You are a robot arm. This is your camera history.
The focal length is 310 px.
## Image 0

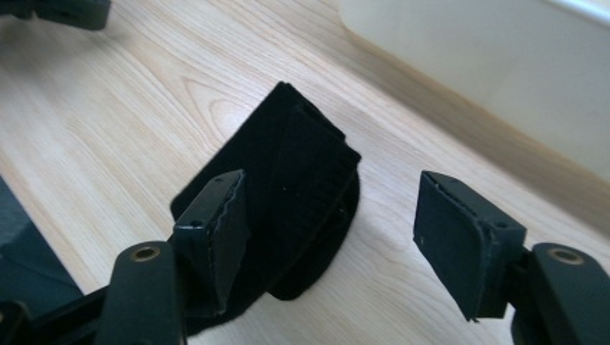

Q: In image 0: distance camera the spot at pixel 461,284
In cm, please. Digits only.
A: 7.6
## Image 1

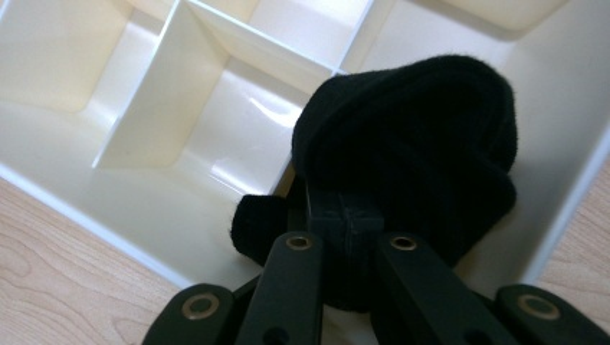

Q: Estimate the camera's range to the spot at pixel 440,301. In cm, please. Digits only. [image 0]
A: 14.2
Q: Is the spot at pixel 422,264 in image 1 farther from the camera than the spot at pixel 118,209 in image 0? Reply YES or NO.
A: NO
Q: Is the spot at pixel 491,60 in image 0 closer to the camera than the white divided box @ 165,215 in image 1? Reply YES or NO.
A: NO
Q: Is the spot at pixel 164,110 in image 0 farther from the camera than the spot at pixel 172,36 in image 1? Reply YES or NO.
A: YES
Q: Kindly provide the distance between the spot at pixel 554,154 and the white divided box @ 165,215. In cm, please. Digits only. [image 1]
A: 11.0
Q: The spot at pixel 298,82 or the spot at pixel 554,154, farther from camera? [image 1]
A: spot at pixel 298,82
